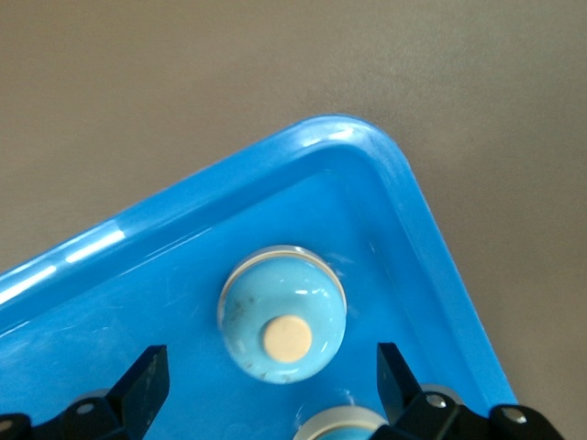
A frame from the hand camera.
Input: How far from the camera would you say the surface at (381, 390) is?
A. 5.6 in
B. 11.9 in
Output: A. 5.6 in
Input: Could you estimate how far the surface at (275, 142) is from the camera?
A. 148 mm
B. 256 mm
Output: A. 148 mm
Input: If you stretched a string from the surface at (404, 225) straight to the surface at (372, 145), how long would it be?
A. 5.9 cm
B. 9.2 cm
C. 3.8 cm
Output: C. 3.8 cm
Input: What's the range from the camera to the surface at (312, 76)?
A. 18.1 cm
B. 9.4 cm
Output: A. 18.1 cm
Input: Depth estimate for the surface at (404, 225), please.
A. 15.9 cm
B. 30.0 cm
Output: A. 15.9 cm
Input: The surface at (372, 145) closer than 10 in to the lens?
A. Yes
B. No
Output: A. Yes
